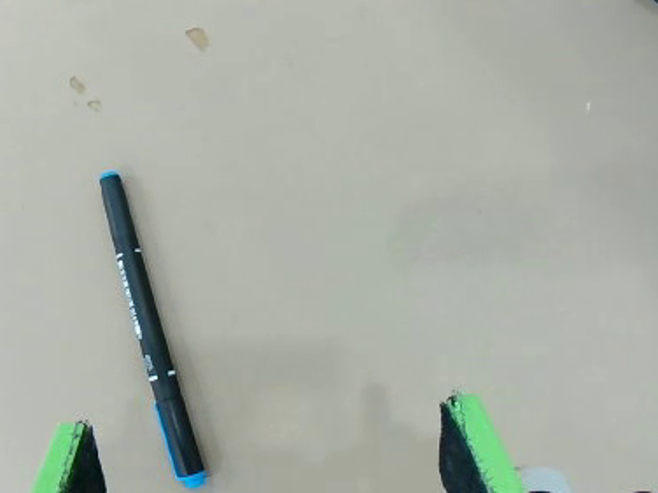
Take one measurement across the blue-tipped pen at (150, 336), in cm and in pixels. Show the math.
Physical size ≈ 13.0 cm
Opposite edges: (103, 173), (193, 486)
Apparent size = √((193 - 103)² + (486 - 173)²) = 326 px
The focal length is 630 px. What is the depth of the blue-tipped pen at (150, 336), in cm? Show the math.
Depth = focal length · physical size / apparent size = 630 · 13.0 / 326 = 25.1 cm
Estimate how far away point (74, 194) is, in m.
0.27
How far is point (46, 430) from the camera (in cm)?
25.6
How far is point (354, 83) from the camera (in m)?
0.25
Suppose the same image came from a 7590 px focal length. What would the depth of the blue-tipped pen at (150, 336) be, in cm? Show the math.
Depth = focal length · physical size / apparent size = 7590 · 13.0 / 326 = 302.7 cm
